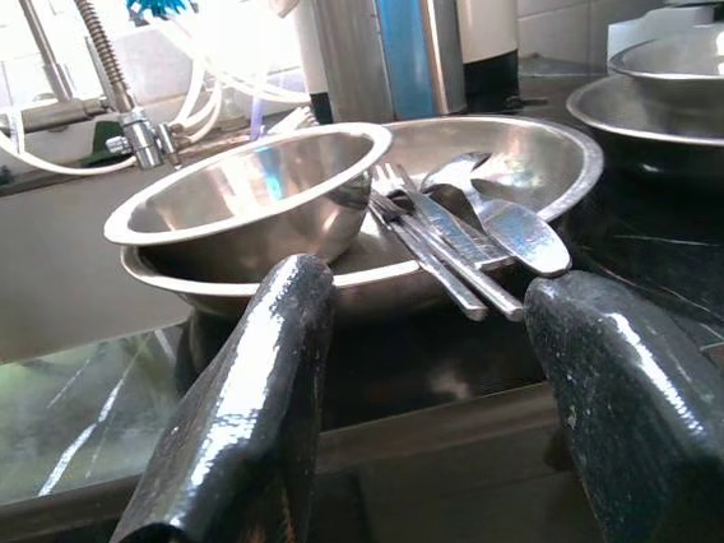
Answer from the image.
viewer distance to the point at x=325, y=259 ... 195 millimetres
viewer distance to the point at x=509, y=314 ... 102 millimetres
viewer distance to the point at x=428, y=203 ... 186 millimetres
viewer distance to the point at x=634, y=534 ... 65 millimetres
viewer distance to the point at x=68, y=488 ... 140 millimetres
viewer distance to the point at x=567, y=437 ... 84 millimetres
